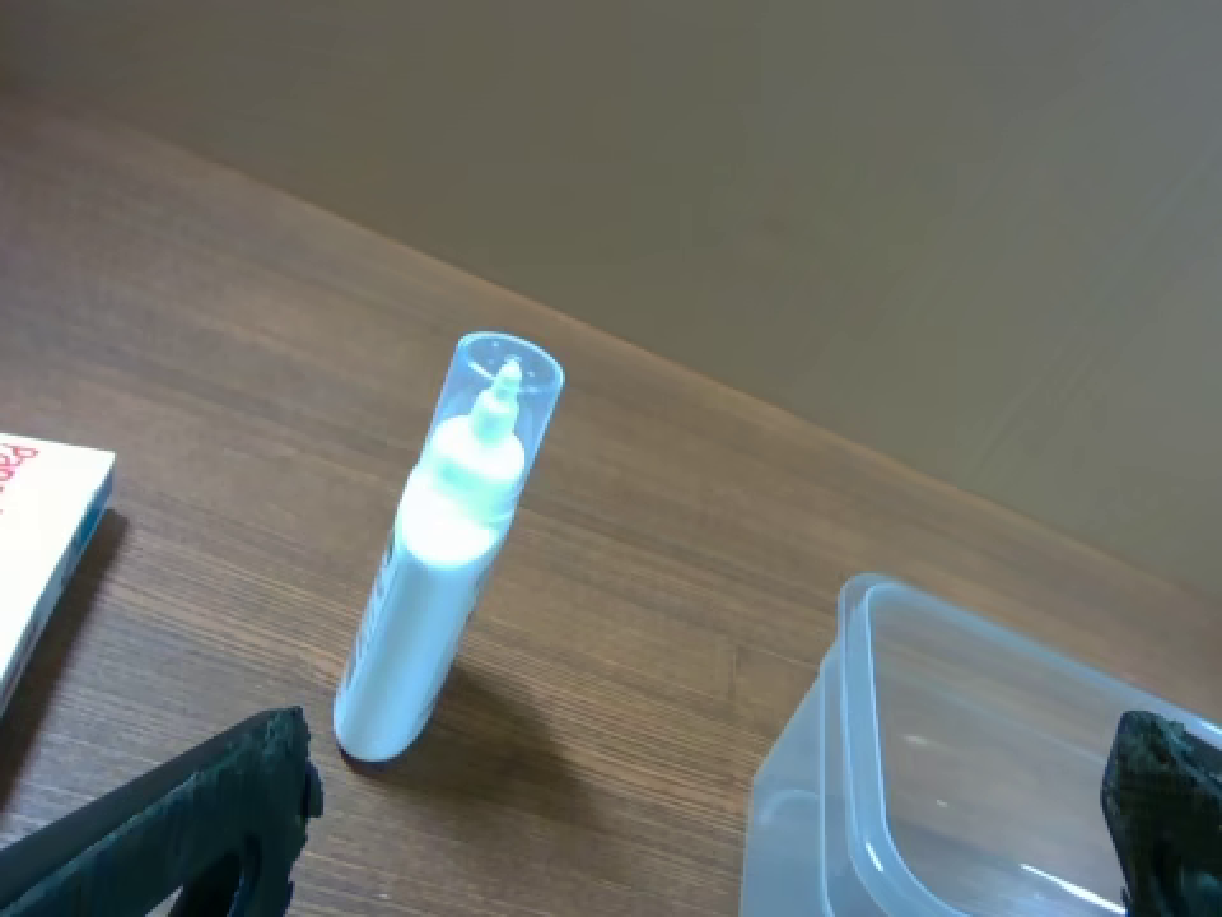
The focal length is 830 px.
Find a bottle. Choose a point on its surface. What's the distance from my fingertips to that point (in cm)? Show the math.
Where the fingertips would meet: pixel (707, 753), depth ≈ 9.5 cm
Bottle: pixel (500, 390), depth ≈ 22.1 cm
Forward = object depth - fingertip depth = 22.1 - 9.5 = 12.6 cm
Right of the fingertips ≈ -5.7 cm
Down from the fingertips ≈ -5.2 cm
Total distance = √(forward² + right² + down²) = √(12.6² + (-5.7)² + (-5.2)²) = 14.8 cm
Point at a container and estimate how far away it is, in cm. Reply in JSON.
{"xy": [925, 816], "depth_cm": 33.2}
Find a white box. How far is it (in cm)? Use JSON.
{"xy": [3, 495], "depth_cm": 24.8}
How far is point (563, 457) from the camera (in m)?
0.450
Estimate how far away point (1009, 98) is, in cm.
50.9
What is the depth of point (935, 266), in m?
0.566
